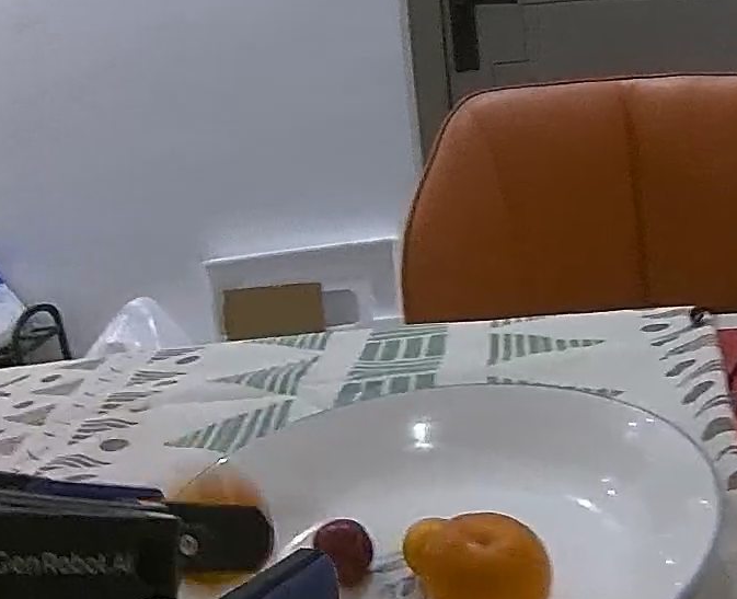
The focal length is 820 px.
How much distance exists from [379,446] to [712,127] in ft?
1.896

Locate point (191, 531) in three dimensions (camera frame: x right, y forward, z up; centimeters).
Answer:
(-4.4, 18.7, -5.3)

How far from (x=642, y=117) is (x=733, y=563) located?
63.9 cm

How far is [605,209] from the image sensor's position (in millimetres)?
785

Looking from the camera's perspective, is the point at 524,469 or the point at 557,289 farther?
the point at 557,289

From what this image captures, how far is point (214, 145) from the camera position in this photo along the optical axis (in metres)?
1.835

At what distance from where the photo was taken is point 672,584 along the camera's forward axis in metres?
0.213

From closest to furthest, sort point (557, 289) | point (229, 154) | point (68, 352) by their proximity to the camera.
point (557, 289)
point (229, 154)
point (68, 352)

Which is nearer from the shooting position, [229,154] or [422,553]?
[422,553]

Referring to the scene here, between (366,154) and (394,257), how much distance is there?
233 mm

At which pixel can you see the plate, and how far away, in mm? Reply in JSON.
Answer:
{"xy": [638, 472], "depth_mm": 291}

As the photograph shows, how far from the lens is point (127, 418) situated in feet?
1.650

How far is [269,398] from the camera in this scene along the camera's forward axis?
495 mm

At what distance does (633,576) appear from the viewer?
0.248 metres

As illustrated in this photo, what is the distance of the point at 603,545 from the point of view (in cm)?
27.5

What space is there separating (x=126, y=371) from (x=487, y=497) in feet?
1.177

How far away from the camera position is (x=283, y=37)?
173.6cm

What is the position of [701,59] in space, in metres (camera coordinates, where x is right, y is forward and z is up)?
(0.666, 1.552, 0.513)
